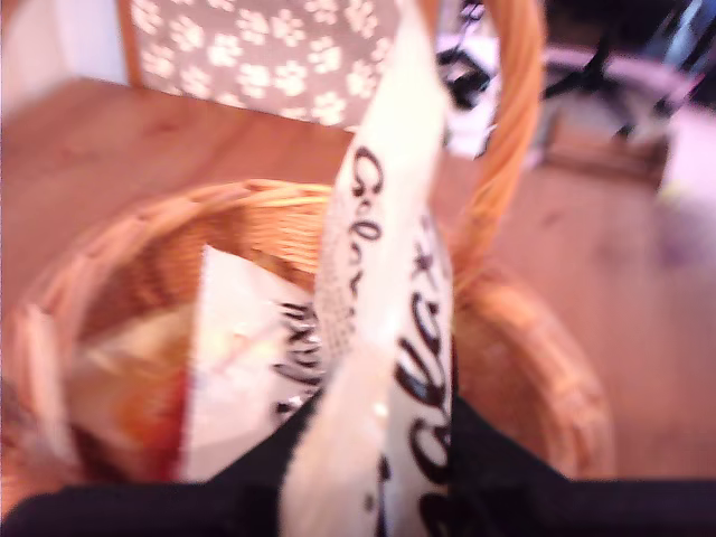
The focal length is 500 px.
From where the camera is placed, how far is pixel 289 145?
48.1 cm

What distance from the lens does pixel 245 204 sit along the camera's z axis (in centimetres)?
23.9

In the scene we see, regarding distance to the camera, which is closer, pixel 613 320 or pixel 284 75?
pixel 613 320

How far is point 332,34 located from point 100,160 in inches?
9.35

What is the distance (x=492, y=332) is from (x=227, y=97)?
17.06 inches

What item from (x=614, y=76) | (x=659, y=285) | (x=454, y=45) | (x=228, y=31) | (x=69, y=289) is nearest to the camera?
(x=69, y=289)

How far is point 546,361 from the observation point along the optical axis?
0.602 feet

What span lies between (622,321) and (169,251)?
0.962 ft

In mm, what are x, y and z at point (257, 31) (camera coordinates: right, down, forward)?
(-103, -232, 486)

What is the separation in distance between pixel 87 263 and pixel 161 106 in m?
0.371

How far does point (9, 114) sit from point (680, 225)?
24.63 inches

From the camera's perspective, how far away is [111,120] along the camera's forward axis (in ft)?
1.626

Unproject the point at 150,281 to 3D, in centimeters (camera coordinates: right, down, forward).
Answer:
(-9.6, 0.3, 22.6)

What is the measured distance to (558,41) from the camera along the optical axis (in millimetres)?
2279

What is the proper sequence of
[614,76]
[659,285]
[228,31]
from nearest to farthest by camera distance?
[659,285]
[228,31]
[614,76]

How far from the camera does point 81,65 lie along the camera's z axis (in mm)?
556

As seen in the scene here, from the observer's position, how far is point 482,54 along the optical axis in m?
1.458

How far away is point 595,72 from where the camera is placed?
202.7 cm

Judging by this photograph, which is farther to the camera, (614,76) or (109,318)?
(614,76)

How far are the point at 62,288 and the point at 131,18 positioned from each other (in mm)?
426

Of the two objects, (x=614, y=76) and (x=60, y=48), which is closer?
(x=60, y=48)

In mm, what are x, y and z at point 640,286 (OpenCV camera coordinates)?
(201, 9, 373)

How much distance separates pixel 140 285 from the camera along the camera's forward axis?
22.2 centimetres
